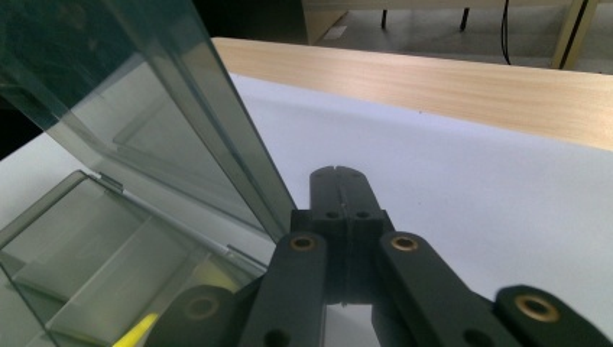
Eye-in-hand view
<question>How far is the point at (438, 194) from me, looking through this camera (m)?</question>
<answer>0.178 m</answer>
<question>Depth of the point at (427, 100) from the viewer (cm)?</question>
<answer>26.8 cm</answer>
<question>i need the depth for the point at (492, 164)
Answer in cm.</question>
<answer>18.2 cm</answer>
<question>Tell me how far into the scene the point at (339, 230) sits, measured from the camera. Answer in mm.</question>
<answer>79 mm</answer>
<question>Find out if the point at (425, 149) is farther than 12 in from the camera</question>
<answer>nope</answer>
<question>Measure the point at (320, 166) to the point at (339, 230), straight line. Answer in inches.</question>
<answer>5.4 in</answer>
